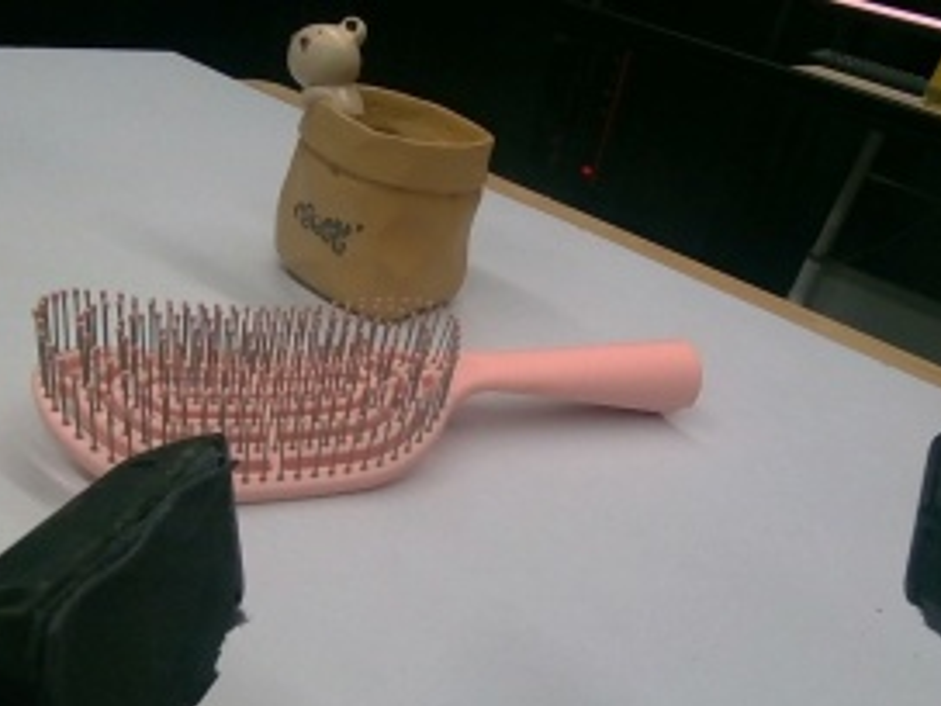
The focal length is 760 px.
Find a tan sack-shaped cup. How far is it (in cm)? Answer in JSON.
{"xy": [385, 171], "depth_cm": 28.1}
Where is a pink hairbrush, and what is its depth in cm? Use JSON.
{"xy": [330, 389], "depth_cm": 22.6}
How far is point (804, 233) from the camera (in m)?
1.599
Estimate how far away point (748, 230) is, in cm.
166.1
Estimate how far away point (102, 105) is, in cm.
47.1
